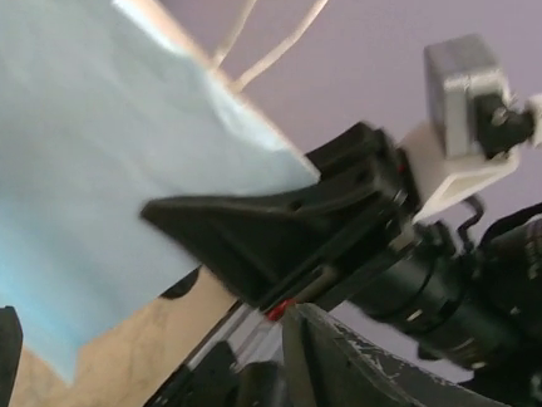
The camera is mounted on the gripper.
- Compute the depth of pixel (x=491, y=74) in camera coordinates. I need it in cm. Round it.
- 23 centimeters
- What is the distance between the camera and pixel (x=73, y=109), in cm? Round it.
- 25 centimeters
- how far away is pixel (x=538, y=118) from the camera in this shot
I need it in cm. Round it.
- 23 centimeters
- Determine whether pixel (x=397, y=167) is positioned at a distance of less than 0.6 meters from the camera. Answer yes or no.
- Yes
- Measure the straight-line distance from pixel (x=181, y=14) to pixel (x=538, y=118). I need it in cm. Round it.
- 59 centimeters
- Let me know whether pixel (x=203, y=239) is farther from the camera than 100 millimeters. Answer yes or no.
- Yes
